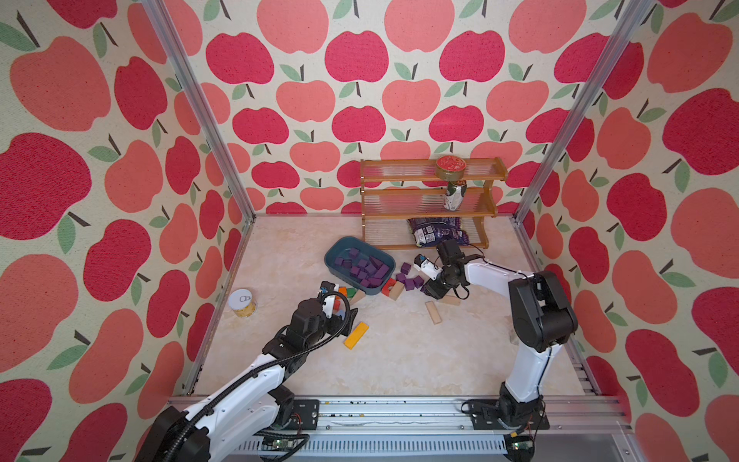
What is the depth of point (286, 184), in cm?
115.0
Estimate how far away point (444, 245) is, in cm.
83.4
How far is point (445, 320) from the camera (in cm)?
92.8
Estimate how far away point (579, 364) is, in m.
0.861
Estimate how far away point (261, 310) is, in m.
0.950
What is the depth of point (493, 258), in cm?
109.2
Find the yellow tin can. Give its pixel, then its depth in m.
(241, 300), 0.910 m
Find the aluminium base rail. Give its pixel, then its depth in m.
(332, 427), 0.750 m
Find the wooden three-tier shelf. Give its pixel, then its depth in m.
(405, 203), 1.216 m
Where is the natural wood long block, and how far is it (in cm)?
(430, 307), 94.9 cm
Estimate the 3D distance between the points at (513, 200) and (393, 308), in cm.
71.9
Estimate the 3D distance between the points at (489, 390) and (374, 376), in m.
0.326
